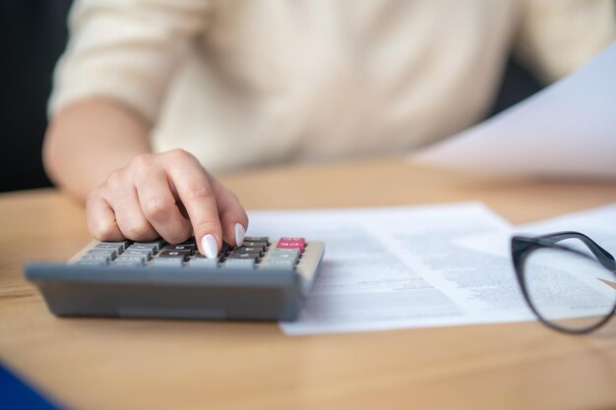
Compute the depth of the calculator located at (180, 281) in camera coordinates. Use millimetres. Estimated at 556 mm.
